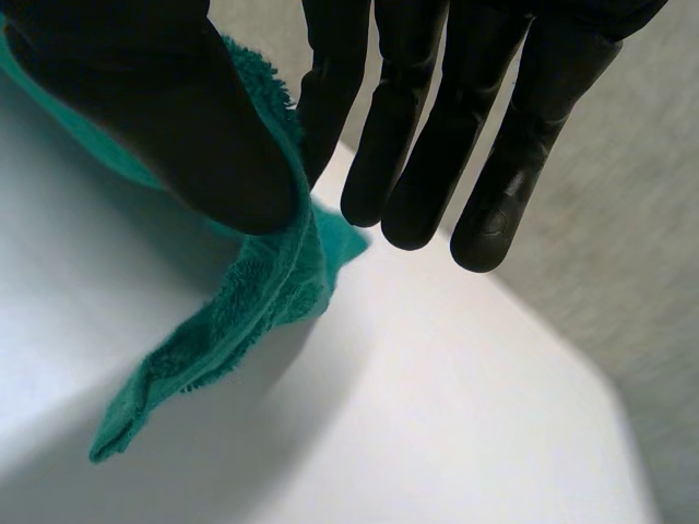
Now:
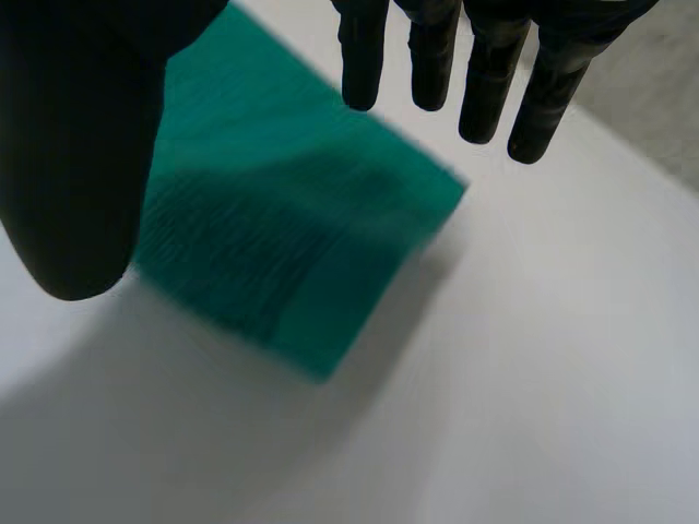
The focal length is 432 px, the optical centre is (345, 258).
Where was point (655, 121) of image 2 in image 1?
[547, 292]
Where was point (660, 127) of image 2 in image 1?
[550, 297]
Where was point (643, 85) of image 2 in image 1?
[537, 263]
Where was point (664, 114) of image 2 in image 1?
[553, 287]
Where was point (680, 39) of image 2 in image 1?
[561, 234]
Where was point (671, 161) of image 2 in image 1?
[560, 325]
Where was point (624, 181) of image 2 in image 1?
[521, 352]
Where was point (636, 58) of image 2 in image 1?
[530, 241]
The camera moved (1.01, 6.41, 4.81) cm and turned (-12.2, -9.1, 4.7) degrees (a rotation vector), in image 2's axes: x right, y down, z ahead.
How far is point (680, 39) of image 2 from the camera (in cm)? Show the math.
In image 1: (561, 234)
Lens distortion: small
Corrected for the turn = (561, 234) rotated by (12.2, 9.1, -4.7) degrees = (660, 108)
Shift in y = 108 - 39 = 69 px
Pixels from centre = 108 - 258 = -150 px
Depth = (focal length * move down - pixels from centre * move ahead) / shift = (432 * 6.41 - (-150) * 4.81) / 69 = (2769.12 - (-721.5)) / 69 = 3490.62 / 69 = 50.6 cm
